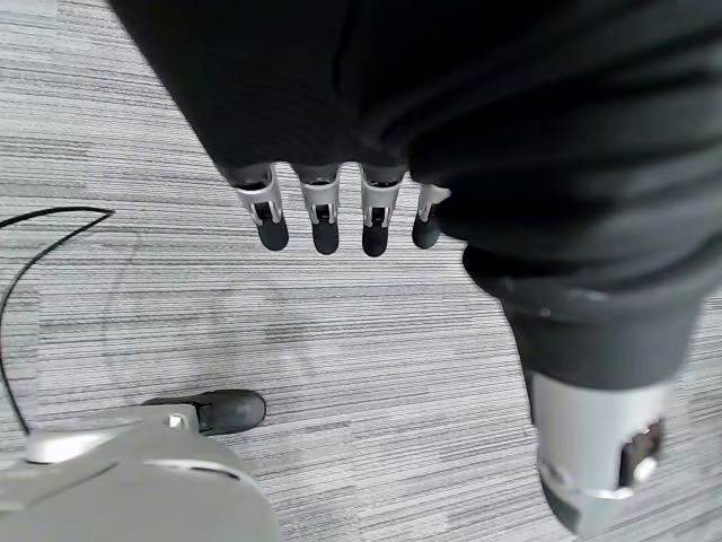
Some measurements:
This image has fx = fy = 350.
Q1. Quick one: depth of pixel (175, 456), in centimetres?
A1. roughly 21.3 centimetres

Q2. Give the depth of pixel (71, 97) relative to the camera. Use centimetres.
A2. roughly 51.1 centimetres

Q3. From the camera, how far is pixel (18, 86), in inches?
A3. roughly 19.3 inches

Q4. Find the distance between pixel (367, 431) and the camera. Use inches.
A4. roughly 24.2 inches

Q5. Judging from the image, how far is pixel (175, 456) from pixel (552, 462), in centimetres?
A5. roughly 22.0 centimetres

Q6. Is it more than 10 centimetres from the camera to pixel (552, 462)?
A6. no

